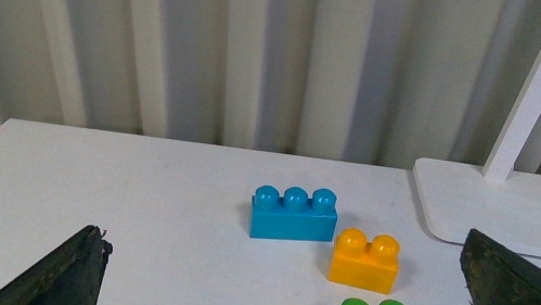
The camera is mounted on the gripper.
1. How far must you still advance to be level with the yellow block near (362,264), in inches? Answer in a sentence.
The approach depth from the fingertips to the yellow block near (362,264) is about 9.7 in.
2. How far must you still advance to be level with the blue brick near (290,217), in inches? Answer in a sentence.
The approach depth from the fingertips to the blue brick near (290,217) is about 12.3 in.
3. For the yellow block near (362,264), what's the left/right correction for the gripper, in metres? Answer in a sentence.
The left-right offset of the yellow block near (362,264) with respect to the end effector is 0.115 m to the right.
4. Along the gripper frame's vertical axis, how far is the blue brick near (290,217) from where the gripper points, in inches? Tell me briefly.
It's 9.2 in down.
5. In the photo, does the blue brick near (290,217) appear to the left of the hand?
No
